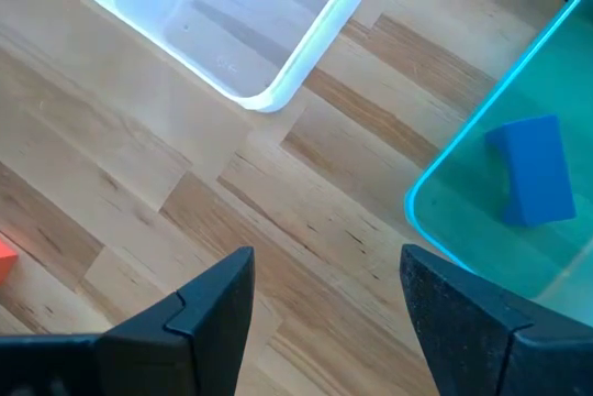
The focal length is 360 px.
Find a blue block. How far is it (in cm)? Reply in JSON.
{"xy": [526, 141], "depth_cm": 20.4}
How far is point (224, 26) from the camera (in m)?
0.257
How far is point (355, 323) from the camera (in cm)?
24.6
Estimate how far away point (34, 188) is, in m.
0.270
